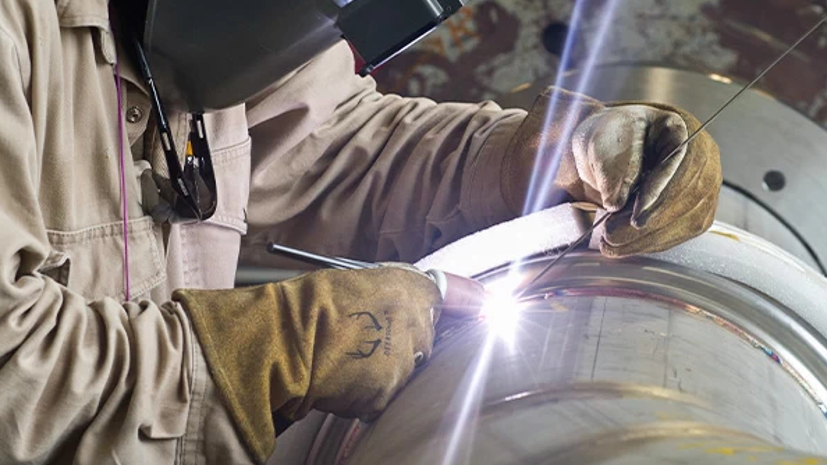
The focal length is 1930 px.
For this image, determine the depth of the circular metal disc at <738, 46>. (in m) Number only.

1.95

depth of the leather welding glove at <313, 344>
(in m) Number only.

1.38

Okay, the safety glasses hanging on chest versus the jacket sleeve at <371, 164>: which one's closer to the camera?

safety glasses hanging on chest

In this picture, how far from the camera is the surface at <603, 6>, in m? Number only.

1.96

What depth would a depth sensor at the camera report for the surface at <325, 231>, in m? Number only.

1.82

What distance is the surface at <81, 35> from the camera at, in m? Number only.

1.45

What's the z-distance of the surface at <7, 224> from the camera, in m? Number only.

1.32

